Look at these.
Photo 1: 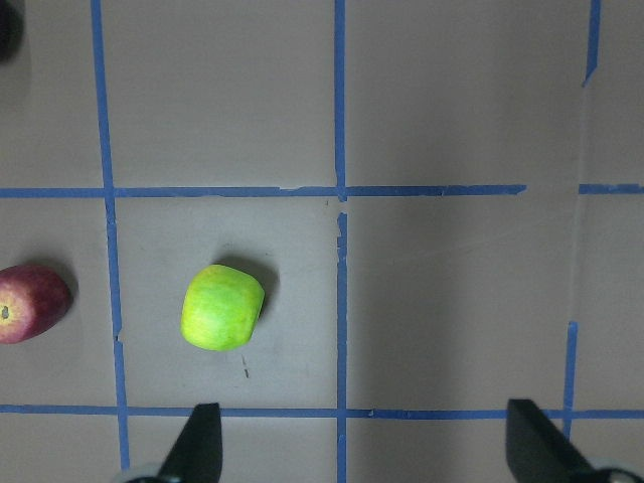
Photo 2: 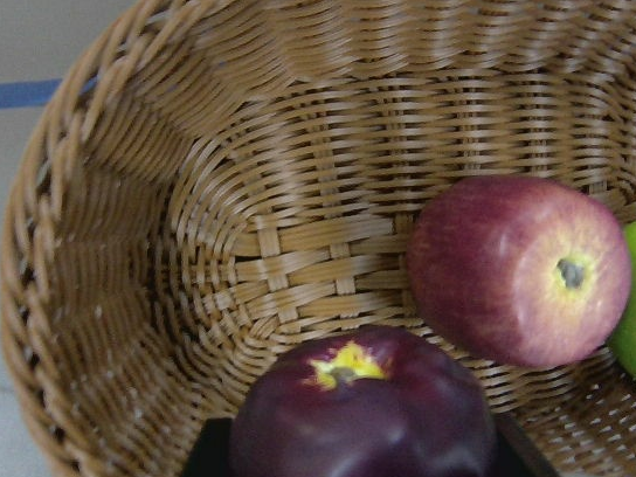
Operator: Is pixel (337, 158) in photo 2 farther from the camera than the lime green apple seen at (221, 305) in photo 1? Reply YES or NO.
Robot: NO
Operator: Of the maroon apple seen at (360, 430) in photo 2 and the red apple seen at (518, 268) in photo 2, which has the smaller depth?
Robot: the maroon apple
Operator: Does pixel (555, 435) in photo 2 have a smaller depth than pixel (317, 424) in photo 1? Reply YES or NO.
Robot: YES
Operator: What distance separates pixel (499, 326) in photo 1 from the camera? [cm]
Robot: 48.2cm
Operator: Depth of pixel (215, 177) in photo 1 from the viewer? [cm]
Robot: 47.1cm
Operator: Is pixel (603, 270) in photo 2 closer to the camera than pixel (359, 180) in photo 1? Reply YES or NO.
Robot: YES
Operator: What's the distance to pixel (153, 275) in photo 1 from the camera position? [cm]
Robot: 48.8cm
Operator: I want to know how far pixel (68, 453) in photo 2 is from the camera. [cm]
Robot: 17.2cm
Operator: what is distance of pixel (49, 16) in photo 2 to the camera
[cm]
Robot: 21.9cm
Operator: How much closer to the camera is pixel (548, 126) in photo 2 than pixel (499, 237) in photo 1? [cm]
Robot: 22.0cm
